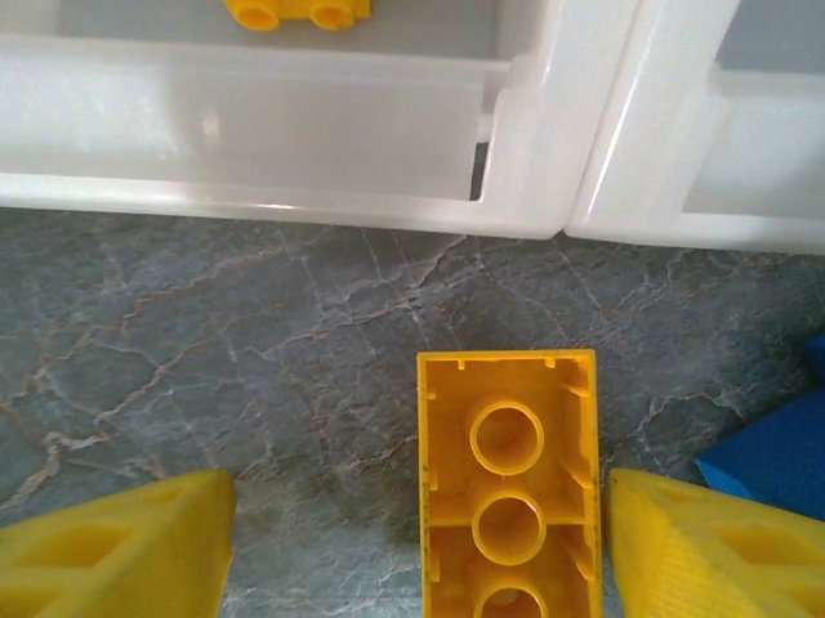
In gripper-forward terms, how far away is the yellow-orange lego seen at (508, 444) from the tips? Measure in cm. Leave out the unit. 0.5
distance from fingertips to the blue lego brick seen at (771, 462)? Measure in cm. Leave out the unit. 6.5
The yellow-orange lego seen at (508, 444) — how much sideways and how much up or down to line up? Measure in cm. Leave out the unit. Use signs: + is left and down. -1.7, -0.7
